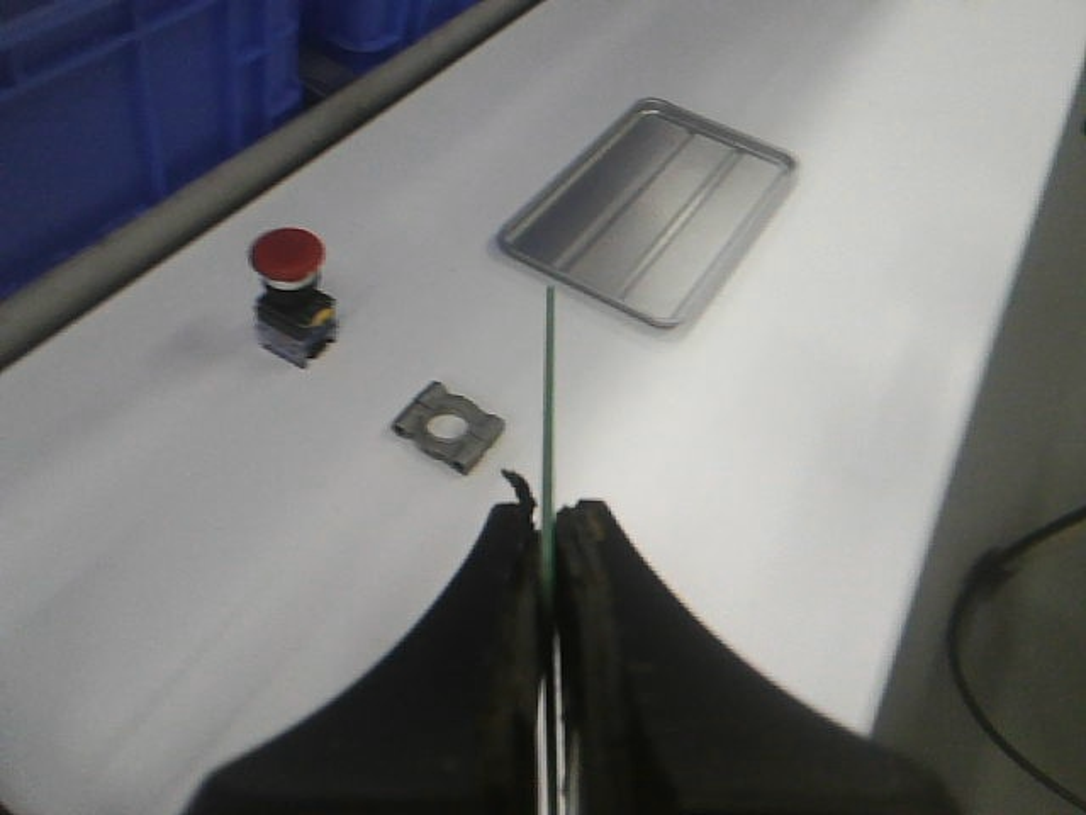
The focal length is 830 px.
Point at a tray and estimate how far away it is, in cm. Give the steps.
Location: (650, 219)
Opposite edges: (569, 166), (743, 250)
Span in pixels = sqrt((743 - 569)^2 + (250 - 166)^2) = 193 px
Real span ≈ 14.7 cm
Distance from the camera = focal length * real span / span in pixels = 830 * 14.7 / 193 = 63.2 cm
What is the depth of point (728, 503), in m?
0.463
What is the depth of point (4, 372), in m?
0.468
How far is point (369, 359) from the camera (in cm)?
50.2
